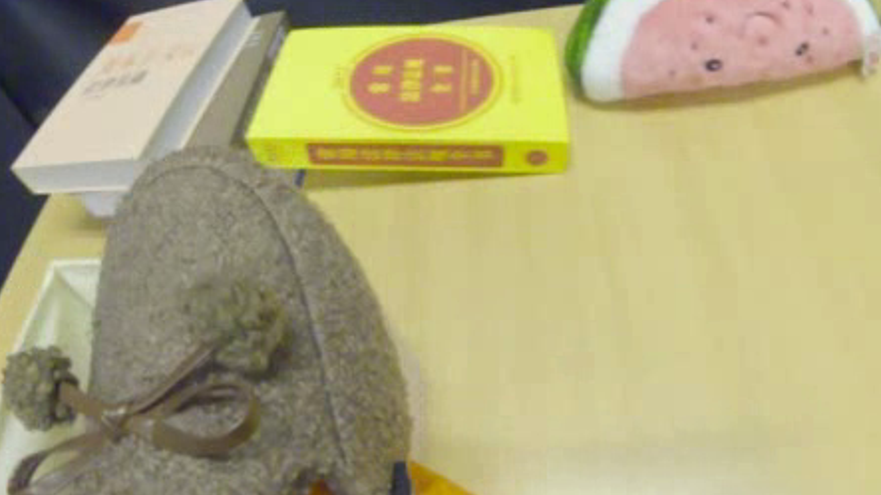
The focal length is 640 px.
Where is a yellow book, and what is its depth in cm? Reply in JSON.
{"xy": [418, 98], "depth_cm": 54.6}
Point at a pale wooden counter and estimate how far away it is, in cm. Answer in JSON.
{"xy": [806, 356], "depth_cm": 34.7}
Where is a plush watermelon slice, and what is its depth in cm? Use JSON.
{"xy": [722, 18], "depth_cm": 48.5}
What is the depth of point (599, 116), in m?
0.574
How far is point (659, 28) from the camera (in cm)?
50.3
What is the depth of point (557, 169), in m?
0.531
